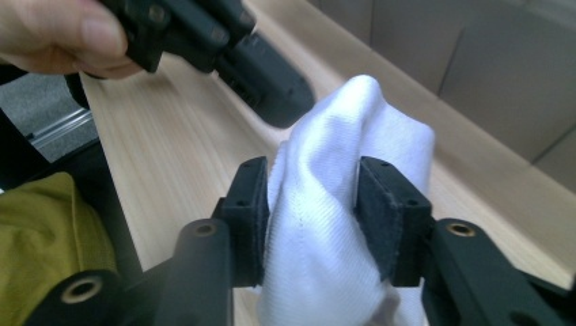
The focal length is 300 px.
Less than 10 cm from the camera: is that where the cloth at pixel <326, 224> is? Write 1 for yes and 0 for no.
=> 1
Please report the distance between the lens and the surface at <163, 223>.
=> 15.9 cm
Measure the straight-line distance from the surface at <180, 60> to the cloth at pixel <326, 224>.
=> 19.7 cm
Find the depth of the surface at <201, 137>.
=> 18.6 cm
Please report how much more distance separates the camera from the surface at <131, 171> than from the surface at <569, 175>.
=> 4.9 cm
Tell me how far into the scene the surface at <382, 222> sits, measured from the camera.
=> 8.1 cm
Checking: how far is the surface at <180, 60> from my camera right now?
=> 22.8 cm
30 cm — is the surface at <256, 88> closer than that to the camera? Write 1 for yes and 0 for no.
=> 1
